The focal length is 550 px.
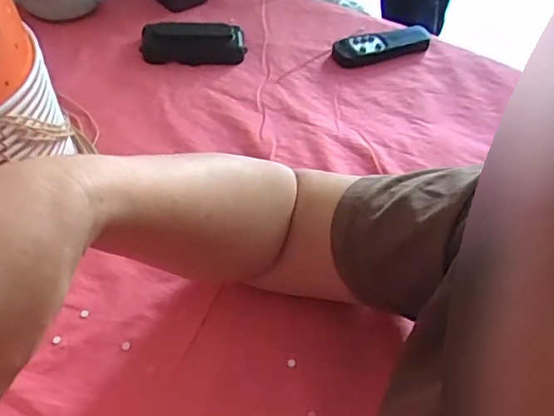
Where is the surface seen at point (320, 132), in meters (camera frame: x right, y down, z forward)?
(0.041, -0.072, 0.522)

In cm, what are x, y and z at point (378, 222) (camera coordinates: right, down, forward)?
(6.1, 0.9, 32.6)

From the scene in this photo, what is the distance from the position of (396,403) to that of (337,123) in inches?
11.76

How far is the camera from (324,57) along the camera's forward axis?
0.620 meters

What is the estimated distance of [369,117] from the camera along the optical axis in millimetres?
553

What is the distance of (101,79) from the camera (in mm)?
547

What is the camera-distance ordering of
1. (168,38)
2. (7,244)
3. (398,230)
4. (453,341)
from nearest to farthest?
(7,244) < (453,341) < (398,230) < (168,38)

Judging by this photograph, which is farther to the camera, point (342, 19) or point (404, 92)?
point (342, 19)

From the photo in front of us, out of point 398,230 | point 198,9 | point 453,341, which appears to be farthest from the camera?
point 198,9

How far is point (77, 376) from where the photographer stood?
360mm

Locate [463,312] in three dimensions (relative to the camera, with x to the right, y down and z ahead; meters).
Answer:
(0.095, 0.053, 0.280)

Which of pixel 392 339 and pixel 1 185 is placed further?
pixel 392 339

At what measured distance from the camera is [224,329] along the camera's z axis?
0.380 m

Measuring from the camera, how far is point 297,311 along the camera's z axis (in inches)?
15.49

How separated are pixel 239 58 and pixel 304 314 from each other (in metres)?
0.323

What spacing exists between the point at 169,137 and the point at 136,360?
221 mm

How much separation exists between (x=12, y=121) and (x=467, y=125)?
1.375 ft

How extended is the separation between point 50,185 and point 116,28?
0.444 m

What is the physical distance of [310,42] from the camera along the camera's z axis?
2.068ft

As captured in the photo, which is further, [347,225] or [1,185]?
[347,225]

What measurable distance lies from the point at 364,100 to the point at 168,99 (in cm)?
20.1

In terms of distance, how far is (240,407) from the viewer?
357mm

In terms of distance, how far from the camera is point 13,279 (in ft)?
0.629
